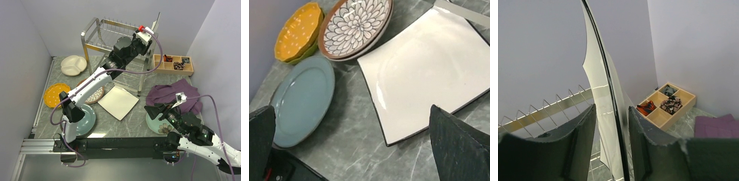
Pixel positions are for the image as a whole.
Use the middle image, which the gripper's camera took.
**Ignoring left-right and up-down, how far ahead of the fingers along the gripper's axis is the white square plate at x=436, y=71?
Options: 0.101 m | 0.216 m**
0.216 m

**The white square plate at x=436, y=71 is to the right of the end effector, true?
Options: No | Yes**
Yes

